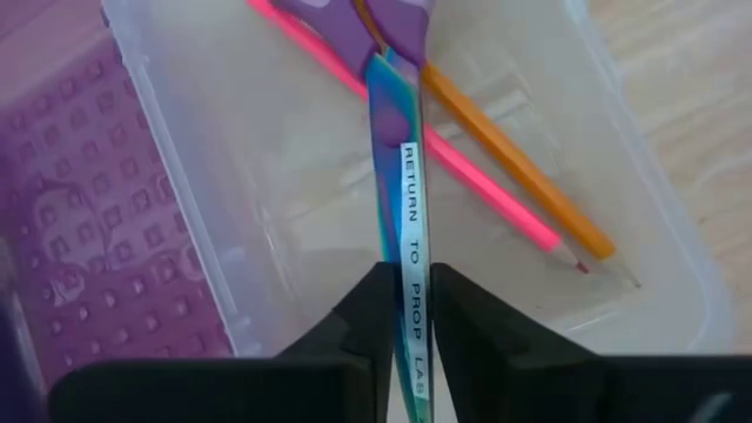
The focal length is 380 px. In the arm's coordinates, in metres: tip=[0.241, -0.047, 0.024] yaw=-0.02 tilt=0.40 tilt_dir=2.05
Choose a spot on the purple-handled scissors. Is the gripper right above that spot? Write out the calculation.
Purple-handled scissors: at (400, 176)
Spot straight below the gripper: (414, 281)
Gap right in the picture ≈ -0.004 m
Gap up in the picture ≈ 0.030 m
Picture right, in the arm's axes = (cos(yaw), sin(yaw)) = (cos(-0.02), sin(-0.02)) = (1.000, -0.020)
Picture up, in the arm's axes = (-sin(yaw), cos(yaw)) = (0.020, 1.000)
Move = gap right · picture right + gap up · picture up = -0.004 · (1.000, -0.020) + 0.030 · (0.020, 1.000) = (-0.003, 0.030) m
New position = tip + move = (0.241, -0.047) + (-0.003, 0.030) = (0.238, -0.017) m
Distance to move = √((-0.003)² + 0.030²) = 0.030 m
Lined up (within 0.02 m)? 0.030 ≥ 0.02, so no
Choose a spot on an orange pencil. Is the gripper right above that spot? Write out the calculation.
Orange pencil: at (516, 165)
Spot straight below the gripper: (414, 281)
Gap right in the picture ≈ 0.033 m
Gap up in the picture ≈ 0.037 m
Picture right, in the arm's axes = (cos(yaw), sin(yaw)) = (cos(-0.02), sin(-0.02)) = (1.000, -0.020)
Picture up, in the arm's axes = (-sin(yaw), cos(yaw)) = (0.020, 1.000)
Move = gap right · picture right + gap up · picture up = 0.033 · (1.000, -0.020) + 0.037 · (0.020, 1.000) = (0.034, 0.036) m
New position = tip + move = (0.241, -0.047) + (0.034, 0.036) = (0.275, -0.011) m
Distance to move = √(0.034² + 0.036²) = 0.050 m
Lined up (within 0.02 m)? 0.050 ≥ 0.02, so no
